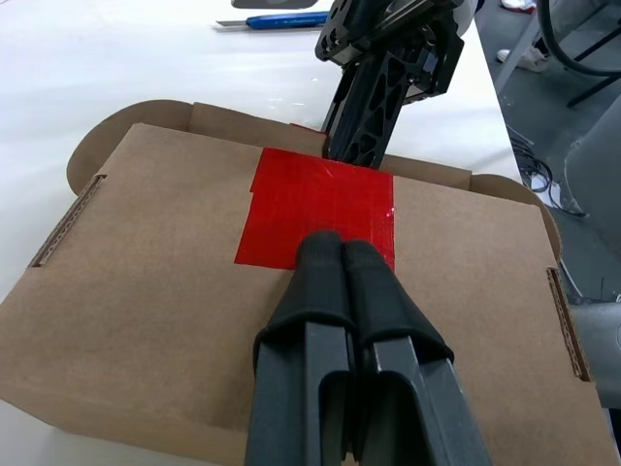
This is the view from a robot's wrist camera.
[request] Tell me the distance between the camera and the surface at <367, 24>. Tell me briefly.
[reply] Roughly 0.159 m.
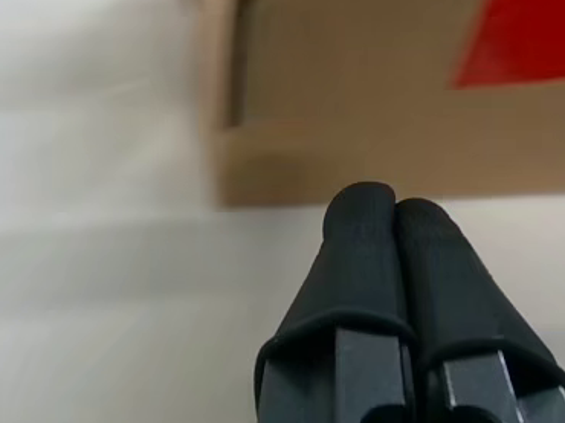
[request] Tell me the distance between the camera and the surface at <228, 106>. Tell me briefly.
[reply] Roughly 0.130 m.
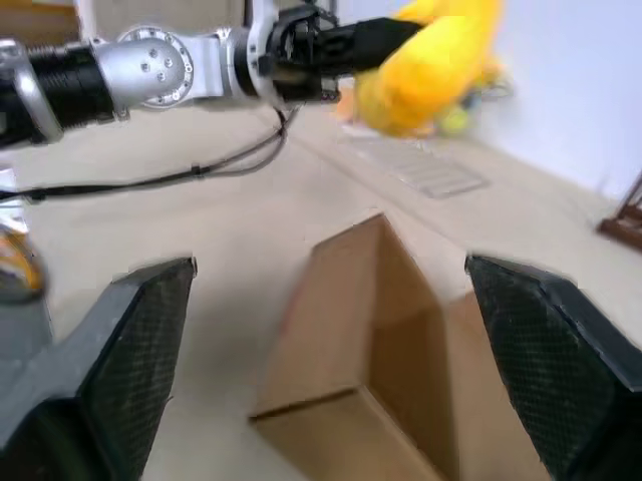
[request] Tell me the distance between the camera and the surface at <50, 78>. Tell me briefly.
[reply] Roughly 0.249 m.
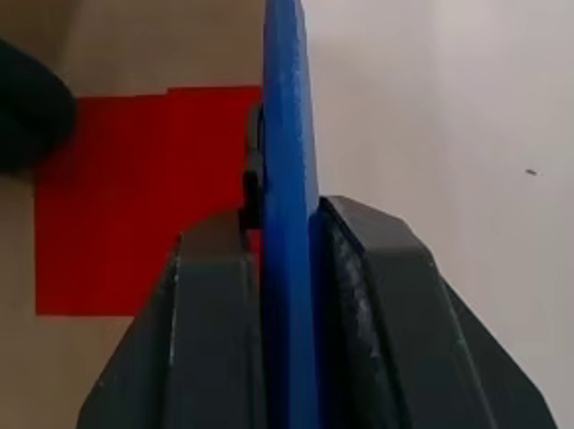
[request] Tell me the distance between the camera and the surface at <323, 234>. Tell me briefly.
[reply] Roughly 0.085 m.
